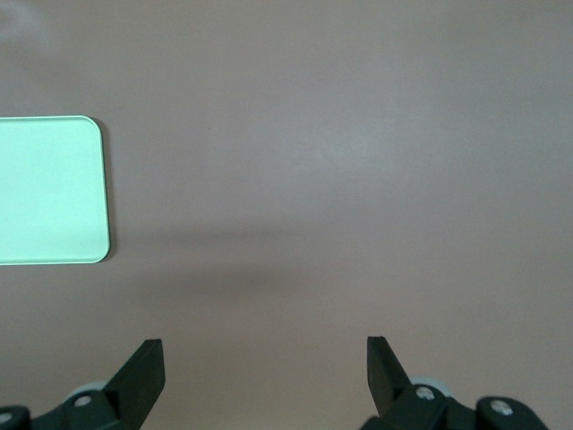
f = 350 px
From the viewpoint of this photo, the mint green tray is 629 millimetres away.
